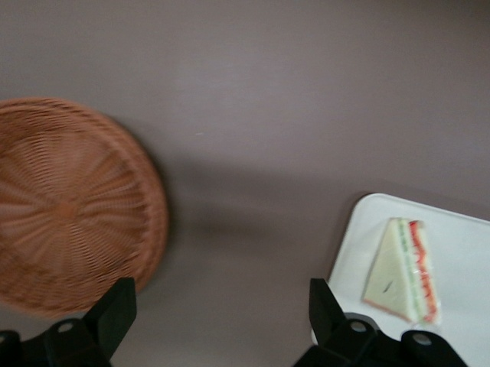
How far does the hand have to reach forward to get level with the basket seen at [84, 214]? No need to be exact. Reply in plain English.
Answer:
The forward offset of the basket seen at [84, 214] from the gripper's fingertips along the gripper's pointing direction is 10in.
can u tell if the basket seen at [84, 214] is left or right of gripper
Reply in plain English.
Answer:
Measured against the claw, the basket seen at [84, 214] lies left.
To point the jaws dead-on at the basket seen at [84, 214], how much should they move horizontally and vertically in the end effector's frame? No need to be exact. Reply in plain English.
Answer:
The sideways and vertical offset from the gripper's axis to the basket seen at [84, 214] is 9in to the left and 1in down.
